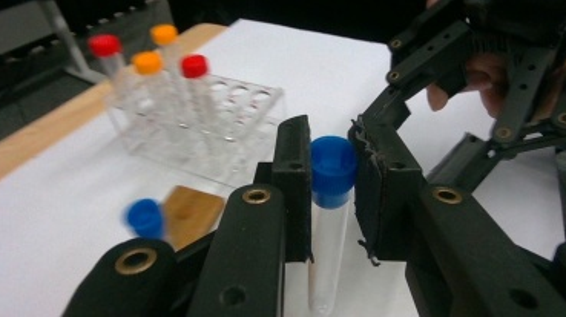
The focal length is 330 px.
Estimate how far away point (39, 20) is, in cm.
144.7
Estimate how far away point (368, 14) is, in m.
0.939
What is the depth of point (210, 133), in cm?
27.9
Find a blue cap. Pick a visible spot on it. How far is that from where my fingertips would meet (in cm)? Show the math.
Where the fingertips would meet: pixel (331, 152), depth ≈ 11.2 cm
Blue cap: pixel (333, 150), depth ≈ 9.2 cm
Ahead = object depth - fingertip depth = 9.2 - 11.2 = -2.0 cm
Right of the fingertips ≈ -0.1 cm
Down from the fingertips ≈ -0.2 cm
Straight-line distance = √(ahead² + right² + down²) = √((-2.0)² + (-0.1)² + (-0.2)²) = 2.0 cm
